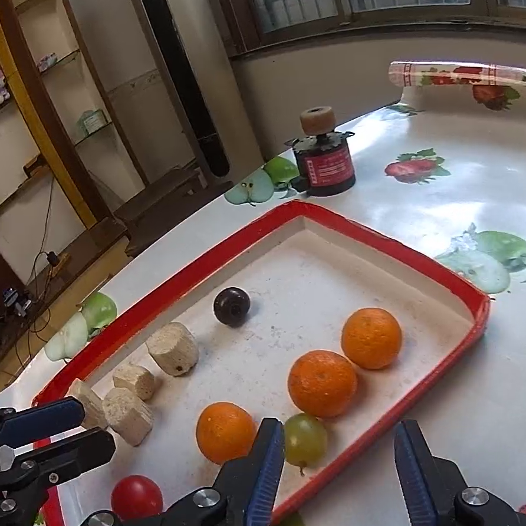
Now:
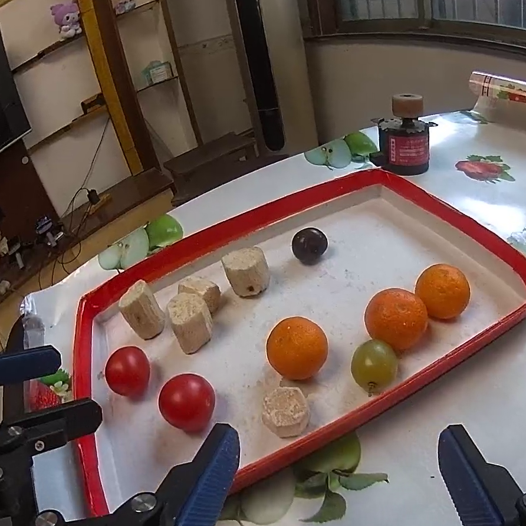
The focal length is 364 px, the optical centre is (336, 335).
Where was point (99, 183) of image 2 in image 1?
[57, 243]
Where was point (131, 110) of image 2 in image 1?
[73, 164]
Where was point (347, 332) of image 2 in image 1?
[278, 402]
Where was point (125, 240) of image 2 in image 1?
[66, 328]
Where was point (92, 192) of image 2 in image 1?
[51, 254]
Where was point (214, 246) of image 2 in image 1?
[143, 323]
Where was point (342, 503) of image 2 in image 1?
out of view
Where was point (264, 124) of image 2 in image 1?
[206, 152]
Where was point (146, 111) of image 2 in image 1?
[88, 162]
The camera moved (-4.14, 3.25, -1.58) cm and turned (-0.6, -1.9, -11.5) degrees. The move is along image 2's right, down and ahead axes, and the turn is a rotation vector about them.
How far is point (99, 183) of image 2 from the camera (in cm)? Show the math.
In image 1: (57, 243)
Lens distortion: too large to triangulate
Depth ≈ 159.7 cm
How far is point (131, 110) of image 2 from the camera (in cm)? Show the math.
In image 1: (73, 164)
Lens distortion: too large to triangulate
Depth ≈ 140.3 cm
